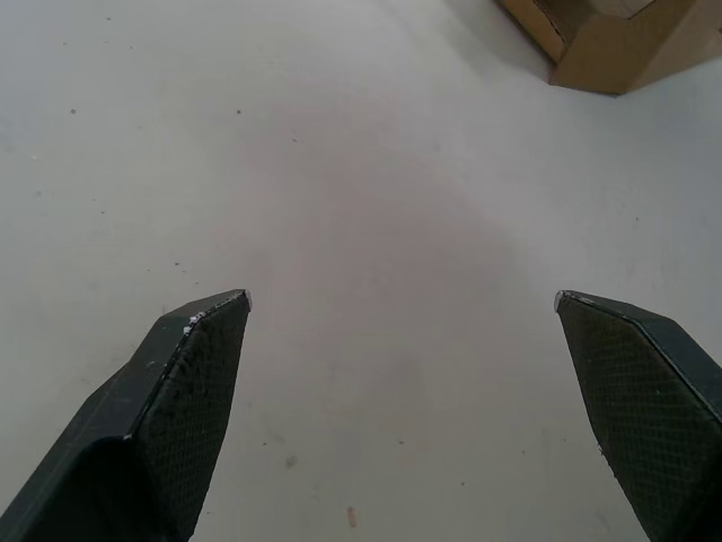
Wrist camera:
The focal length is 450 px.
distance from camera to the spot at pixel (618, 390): 77 mm.
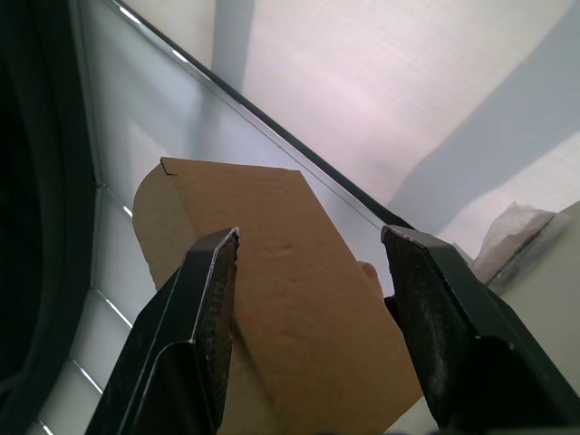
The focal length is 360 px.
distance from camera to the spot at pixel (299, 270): 129 mm.
